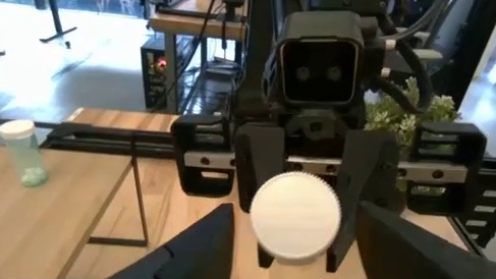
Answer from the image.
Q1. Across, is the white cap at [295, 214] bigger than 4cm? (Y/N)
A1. N.

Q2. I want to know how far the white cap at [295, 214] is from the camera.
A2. About 0.097m.

